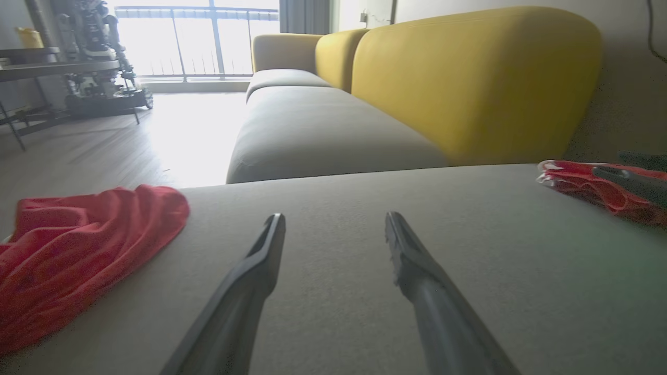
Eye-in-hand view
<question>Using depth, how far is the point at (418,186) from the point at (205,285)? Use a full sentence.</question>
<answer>The estimated distance from the point at (205,285) to the point at (418,186) is 0.31 metres.</answer>
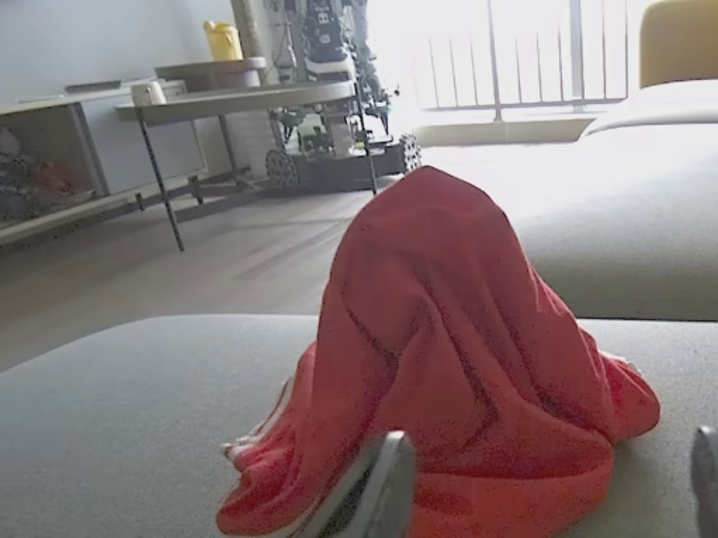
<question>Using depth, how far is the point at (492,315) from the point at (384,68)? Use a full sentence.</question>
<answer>The estimated distance from the point at (384,68) to the point at (492,315) is 3.34 metres.</answer>
